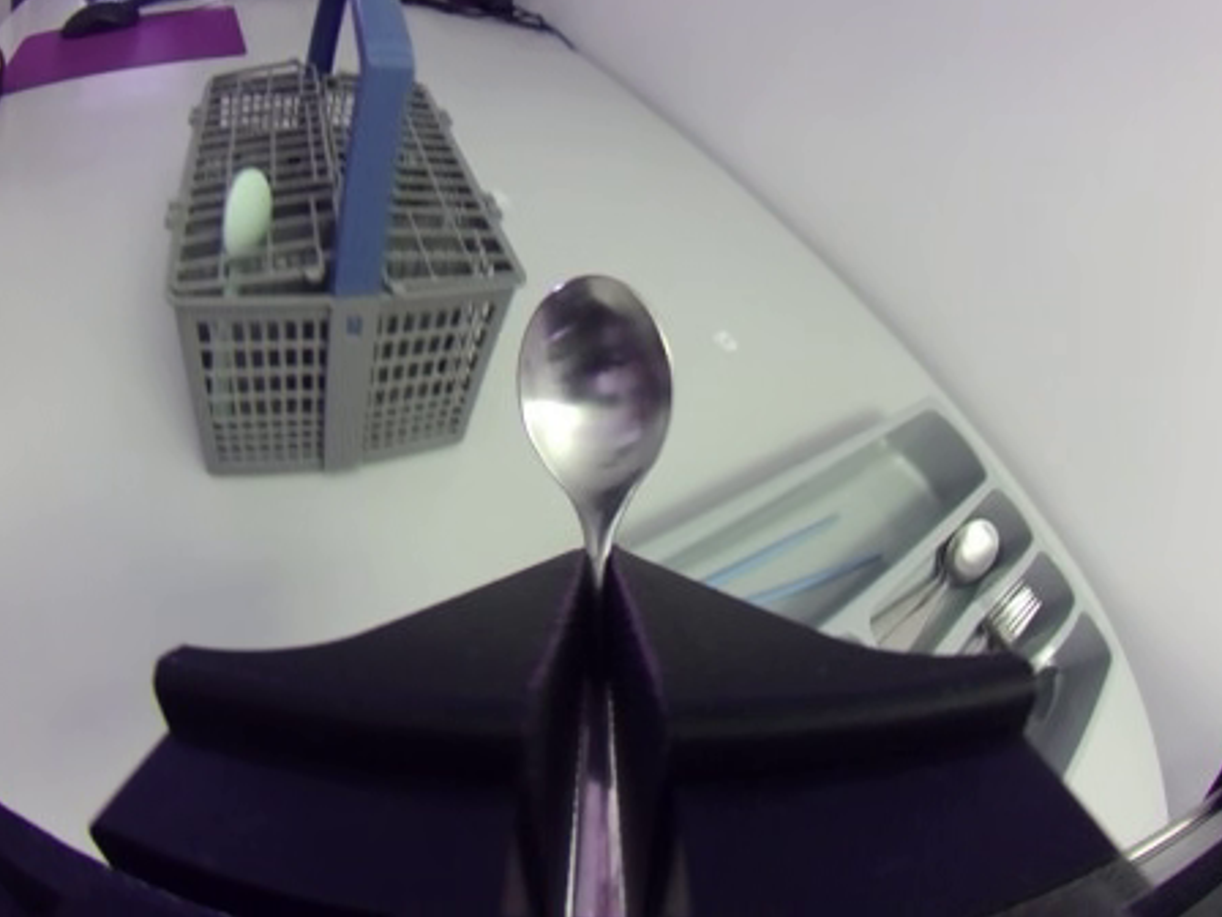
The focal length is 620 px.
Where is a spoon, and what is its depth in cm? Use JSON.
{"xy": [595, 367], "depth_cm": 10.6}
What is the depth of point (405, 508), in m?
0.298
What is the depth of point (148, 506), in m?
0.239
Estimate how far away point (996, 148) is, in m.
0.505
